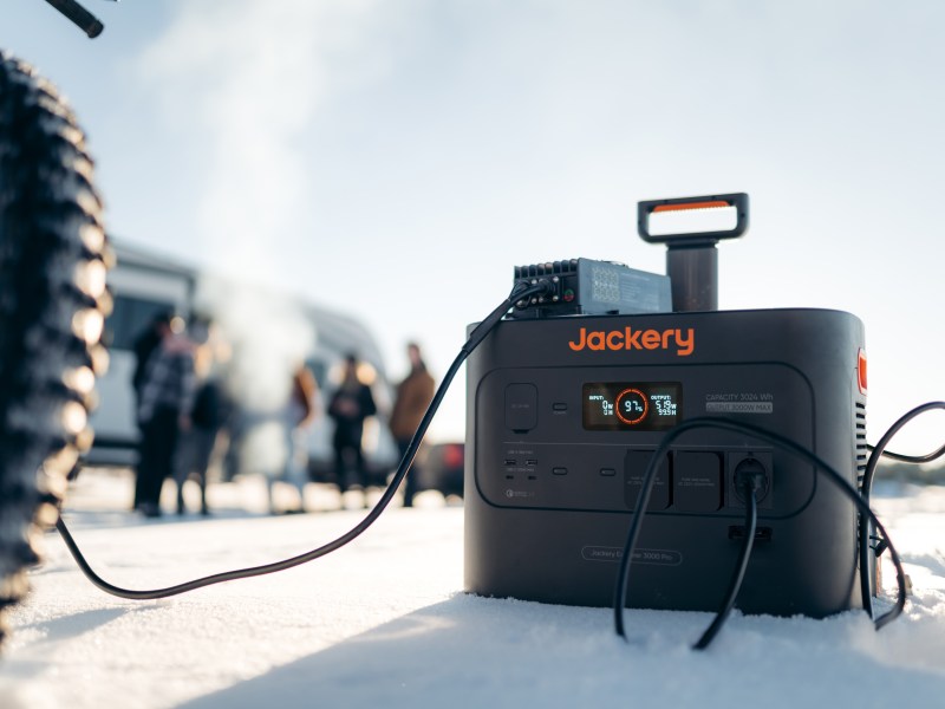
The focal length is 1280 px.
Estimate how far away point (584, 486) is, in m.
1.472
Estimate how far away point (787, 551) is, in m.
1.420
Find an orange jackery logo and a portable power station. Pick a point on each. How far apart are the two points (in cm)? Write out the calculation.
Orange jackery logo: at (637, 339), depth ≈ 146.5 cm
Portable power station: at (613, 425), depth ≈ 146.8 cm
Offset in the image plane ≈ 10.2 cm
Depth offset = 146.8 − 146.5 = 0.3 cm
Straight-line distance = √(offset in the image plane² + depth offset²) = √(10.2² + 0.3²) = 10.2 cm
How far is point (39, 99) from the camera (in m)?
1.218
